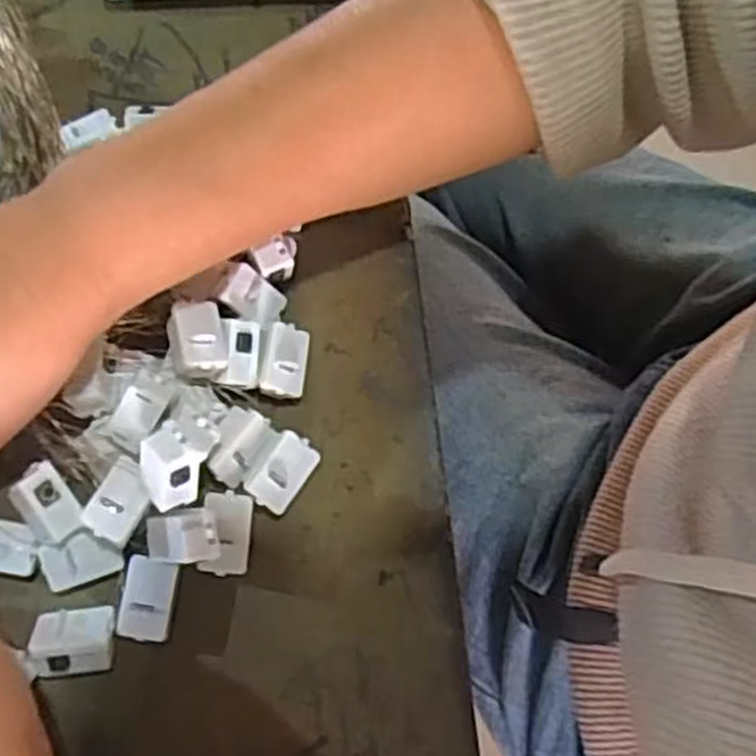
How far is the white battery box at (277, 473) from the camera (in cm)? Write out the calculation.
Opposite edges: (305, 438), (261, 509)
Physical size ≈ 3.0 cm
Size in pixels = sqrt((305 - 261)^2 + (509 - 438)^2) = 84 px
Focal length ≈ 870 px
Distance = focal length * physical size / size in pixels = 870 * 3.0 / 84 = 31.1 cm
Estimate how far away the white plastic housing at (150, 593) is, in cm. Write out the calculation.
Opposite edges: (155, 558), (138, 643)
Physical size ≈ 3.0 cm
Size in pixels = sqrt((155 - 138)^2 + (643 - 558)^2) = 87 px
Distance = focal length * physical size / size in pixels = 870 * 3.0 / 87 = 30.0 cm
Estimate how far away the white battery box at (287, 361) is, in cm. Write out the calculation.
Opposite edges: (290, 323), (278, 401)
Physical size ≈ 3.0 cm
Size in pixels = sqrt((290 - 278)^2 + (401 - 323)^2) = 79 px
Distance = focal length * physical size / size in pixels = 870 * 3.0 / 79 = 33.0 cm
